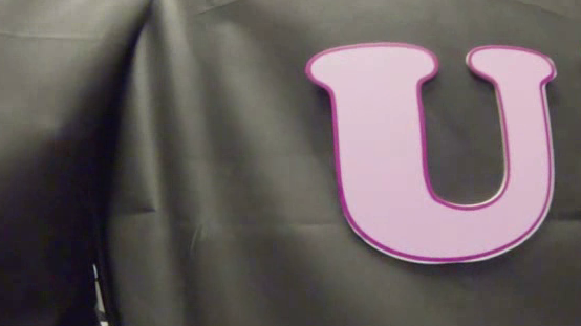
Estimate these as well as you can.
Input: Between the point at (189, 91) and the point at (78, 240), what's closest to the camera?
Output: the point at (78, 240)
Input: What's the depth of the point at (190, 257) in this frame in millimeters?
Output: 360 mm
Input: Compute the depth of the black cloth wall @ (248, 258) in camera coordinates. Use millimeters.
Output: 365 mm
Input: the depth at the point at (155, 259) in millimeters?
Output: 344 mm
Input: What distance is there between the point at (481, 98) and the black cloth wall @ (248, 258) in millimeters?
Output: 355 mm
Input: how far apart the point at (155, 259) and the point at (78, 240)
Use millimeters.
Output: 92 mm
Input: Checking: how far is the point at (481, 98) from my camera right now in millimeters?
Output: 369 mm
